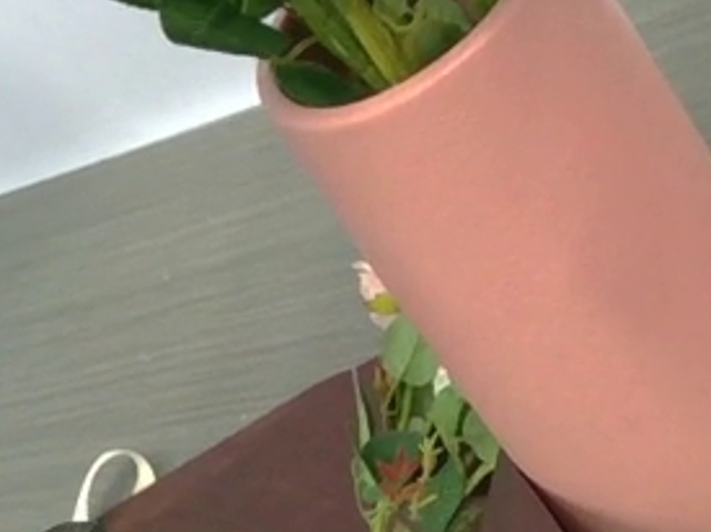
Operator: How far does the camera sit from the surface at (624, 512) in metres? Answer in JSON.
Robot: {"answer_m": 0.366}
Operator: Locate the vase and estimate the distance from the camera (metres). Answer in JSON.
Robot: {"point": [580, 300], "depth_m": 0.300}
